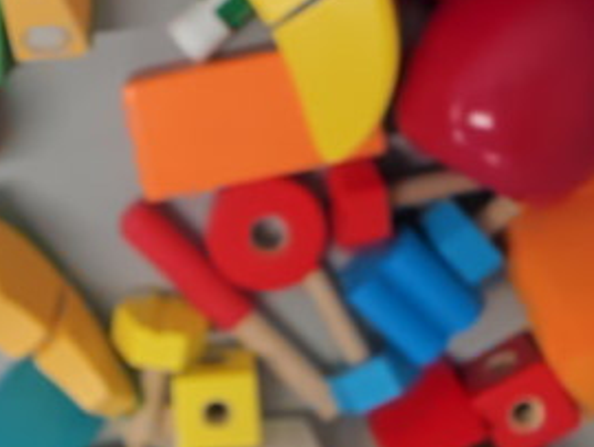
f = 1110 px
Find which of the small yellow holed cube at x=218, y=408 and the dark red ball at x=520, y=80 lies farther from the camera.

small yellow holed cube

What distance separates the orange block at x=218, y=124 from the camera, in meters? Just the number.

0.406

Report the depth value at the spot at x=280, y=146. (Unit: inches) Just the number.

16.1

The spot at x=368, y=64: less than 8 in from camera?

No.

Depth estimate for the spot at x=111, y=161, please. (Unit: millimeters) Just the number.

428

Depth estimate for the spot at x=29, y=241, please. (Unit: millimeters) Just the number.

435

